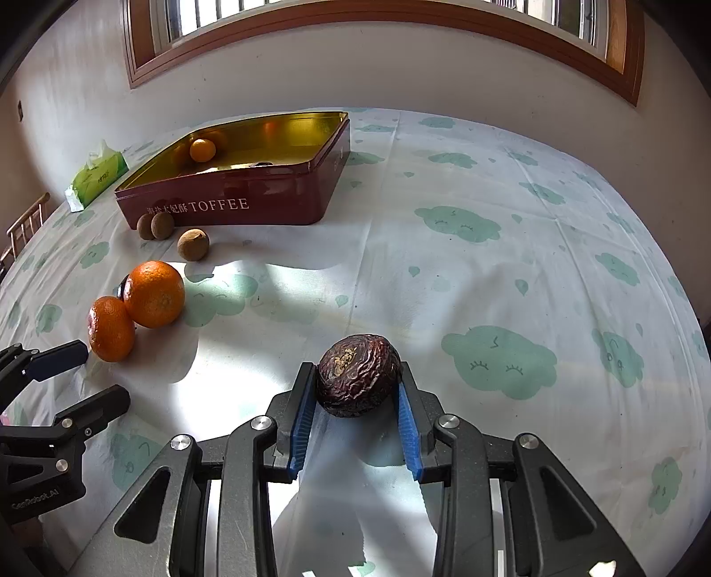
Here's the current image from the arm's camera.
**Question:** depth of pixel (503, 131) relative to pixel (148, 359), how much more
**Answer:** 26.0 centimetres.

**Question:** depth of pixel (504, 118) relative to the wrinkled dark passion fruit at (359, 375), how much more
**Answer:** 36.3 centimetres.

**Question:** depth of pixel (422, 160) relative to pixel (451, 191), how much more
**Answer:** 4.8 centimetres.

**Question:** the depth at pixel (532, 310)?
**Answer:** 15.1 centimetres.

**Question:** In this picture, how far from the camera is pixel (277, 273)?
**Answer:** 17.2 centimetres.

**Question:** In the actual world, pixel (532, 310) is how far from the wrinkled dark passion fruit at (359, 375)?
**Answer:** 12.6 centimetres.

